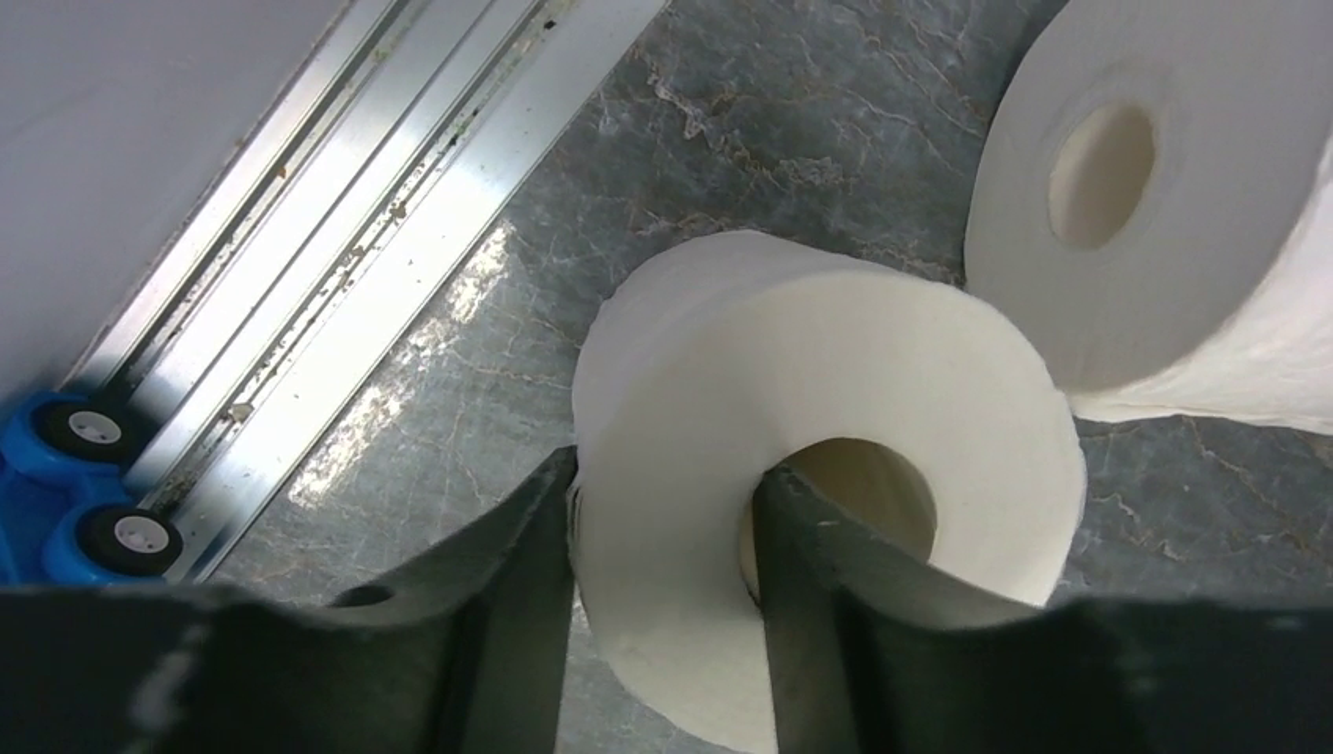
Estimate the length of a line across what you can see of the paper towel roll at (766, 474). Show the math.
Real size ≈ 9.0 cm
Opposite edges: (576, 581), (1020, 334)
Apparent size = sqrt((1020 - 576)^2 + (581 - 334)^2) = 508 px
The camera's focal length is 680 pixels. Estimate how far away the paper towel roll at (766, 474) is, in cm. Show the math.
Depth = focal length * real size / apparent size = 680 * 9.0 / 508 = 12.0 cm
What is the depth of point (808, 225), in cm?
21.6
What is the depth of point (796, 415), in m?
0.119
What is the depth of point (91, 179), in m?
0.167
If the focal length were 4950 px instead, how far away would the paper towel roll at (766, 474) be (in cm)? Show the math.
Depth = focal length * real size / apparent size = 4950 * 9.0 / 508 = 87.7 cm
